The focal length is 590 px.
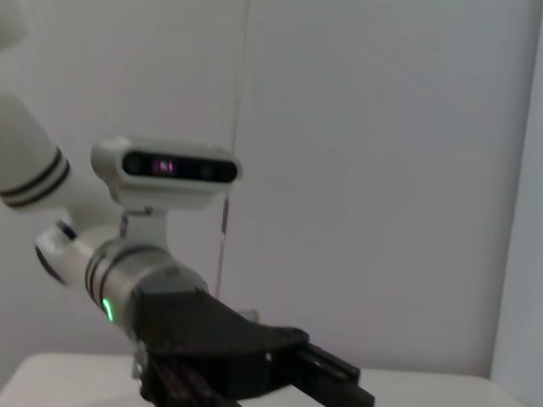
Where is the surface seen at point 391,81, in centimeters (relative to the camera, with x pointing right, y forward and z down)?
(14.5, 71.9, -14.7)

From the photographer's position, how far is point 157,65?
67.9 centimetres

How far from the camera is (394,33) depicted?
0.712 metres

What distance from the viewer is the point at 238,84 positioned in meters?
0.694

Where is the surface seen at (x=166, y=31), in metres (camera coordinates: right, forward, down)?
(-0.118, 0.675, -0.194)

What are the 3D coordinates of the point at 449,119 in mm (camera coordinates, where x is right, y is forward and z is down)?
(220, 736, -103)

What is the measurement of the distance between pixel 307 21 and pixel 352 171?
0.609 ft

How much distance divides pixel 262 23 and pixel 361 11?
0.118 m

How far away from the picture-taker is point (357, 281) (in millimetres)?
746

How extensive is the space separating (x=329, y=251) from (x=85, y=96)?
340 mm

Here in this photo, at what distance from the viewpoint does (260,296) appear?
73.2 cm

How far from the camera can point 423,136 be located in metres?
0.734

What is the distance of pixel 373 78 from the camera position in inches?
28.16

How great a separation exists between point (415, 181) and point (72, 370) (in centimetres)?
45.6

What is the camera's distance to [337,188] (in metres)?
0.727

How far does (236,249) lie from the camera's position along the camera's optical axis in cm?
72.0

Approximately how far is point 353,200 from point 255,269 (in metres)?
0.148

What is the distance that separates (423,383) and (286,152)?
327 mm
